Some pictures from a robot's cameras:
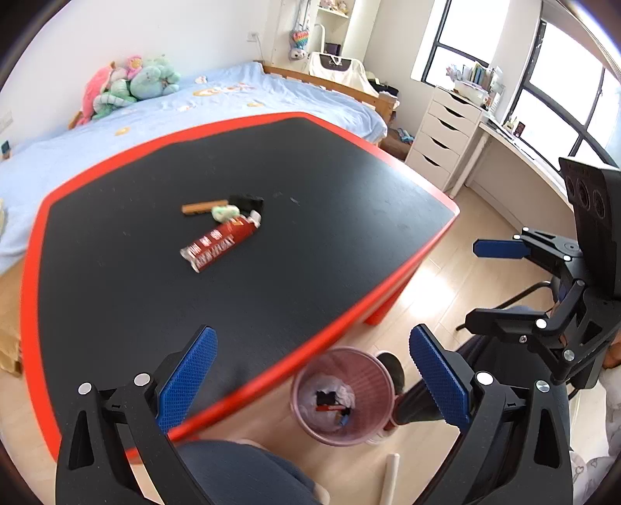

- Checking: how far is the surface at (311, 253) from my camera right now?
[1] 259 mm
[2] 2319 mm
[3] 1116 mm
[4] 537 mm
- 1
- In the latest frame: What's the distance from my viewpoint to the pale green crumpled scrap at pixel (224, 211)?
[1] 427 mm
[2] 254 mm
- 2
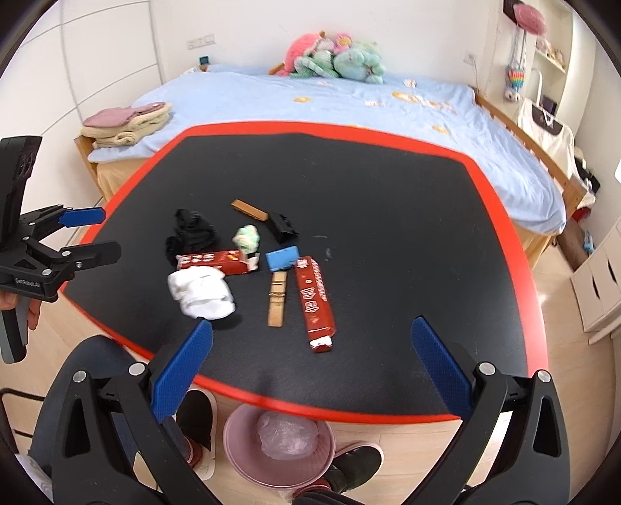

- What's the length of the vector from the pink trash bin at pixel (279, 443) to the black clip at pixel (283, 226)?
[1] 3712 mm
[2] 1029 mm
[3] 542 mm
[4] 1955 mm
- 3
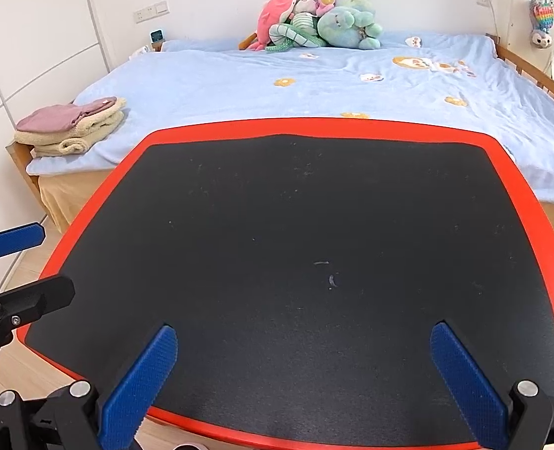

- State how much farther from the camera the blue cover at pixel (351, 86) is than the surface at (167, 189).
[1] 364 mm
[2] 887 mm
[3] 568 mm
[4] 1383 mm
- 1
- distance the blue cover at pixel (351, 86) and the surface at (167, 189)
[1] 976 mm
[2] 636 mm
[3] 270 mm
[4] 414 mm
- 2
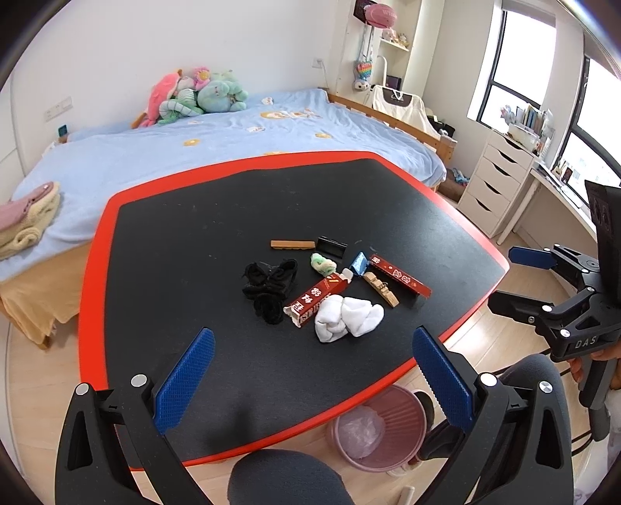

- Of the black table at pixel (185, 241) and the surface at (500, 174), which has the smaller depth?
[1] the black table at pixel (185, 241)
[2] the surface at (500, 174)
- 1
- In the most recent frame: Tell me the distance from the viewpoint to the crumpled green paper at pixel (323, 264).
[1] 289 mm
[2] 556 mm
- 1
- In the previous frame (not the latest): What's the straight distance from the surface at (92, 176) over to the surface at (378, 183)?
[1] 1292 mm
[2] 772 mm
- 2
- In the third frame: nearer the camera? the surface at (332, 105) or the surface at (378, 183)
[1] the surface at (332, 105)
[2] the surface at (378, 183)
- 2
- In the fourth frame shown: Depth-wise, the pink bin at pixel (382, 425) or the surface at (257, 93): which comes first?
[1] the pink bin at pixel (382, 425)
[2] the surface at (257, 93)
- 1
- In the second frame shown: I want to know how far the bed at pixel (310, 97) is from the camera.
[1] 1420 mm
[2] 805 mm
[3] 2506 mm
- 2
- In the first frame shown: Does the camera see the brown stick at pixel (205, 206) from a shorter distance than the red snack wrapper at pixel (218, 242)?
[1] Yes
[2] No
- 2
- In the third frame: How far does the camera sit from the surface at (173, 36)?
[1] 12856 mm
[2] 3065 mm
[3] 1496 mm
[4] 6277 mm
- 3
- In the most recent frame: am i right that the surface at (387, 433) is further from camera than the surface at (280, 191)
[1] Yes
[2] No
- 1
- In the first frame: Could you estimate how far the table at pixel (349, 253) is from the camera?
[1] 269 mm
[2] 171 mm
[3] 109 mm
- 1
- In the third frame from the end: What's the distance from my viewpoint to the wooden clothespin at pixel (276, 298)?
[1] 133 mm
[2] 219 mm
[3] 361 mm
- 2
